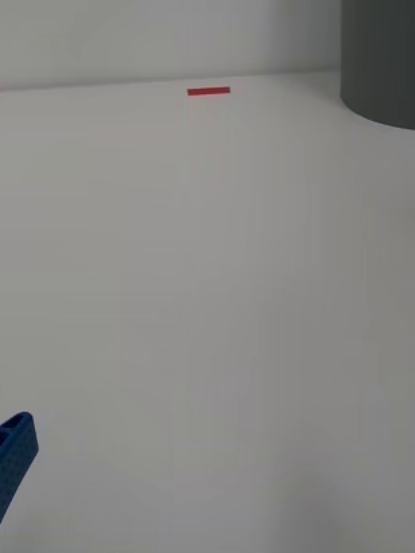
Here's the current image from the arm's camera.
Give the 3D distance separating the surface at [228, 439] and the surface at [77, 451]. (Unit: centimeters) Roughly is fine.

6 cm

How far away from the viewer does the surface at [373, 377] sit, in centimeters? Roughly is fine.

25 cm

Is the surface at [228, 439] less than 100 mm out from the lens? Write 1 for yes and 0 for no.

0

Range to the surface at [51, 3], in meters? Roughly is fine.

0.55 m

